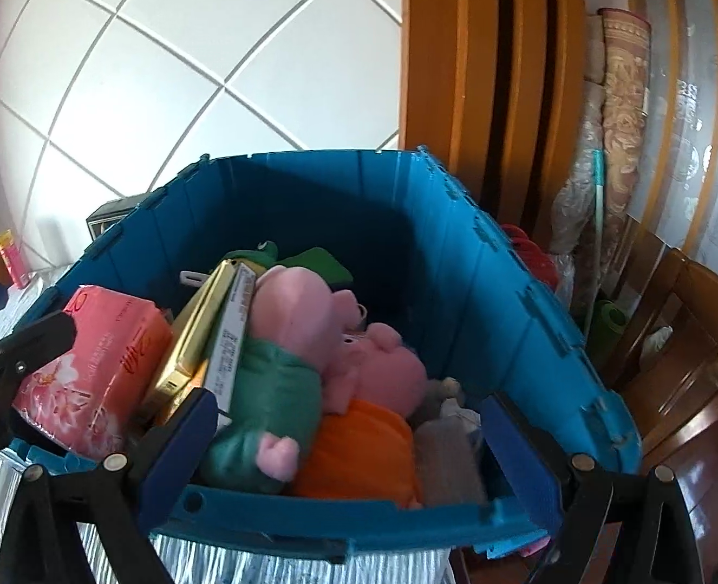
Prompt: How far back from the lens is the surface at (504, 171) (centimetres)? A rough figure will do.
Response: 75 centimetres

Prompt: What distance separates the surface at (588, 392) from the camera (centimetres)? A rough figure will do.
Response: 14 centimetres

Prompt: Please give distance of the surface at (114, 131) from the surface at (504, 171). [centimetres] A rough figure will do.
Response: 104 centimetres

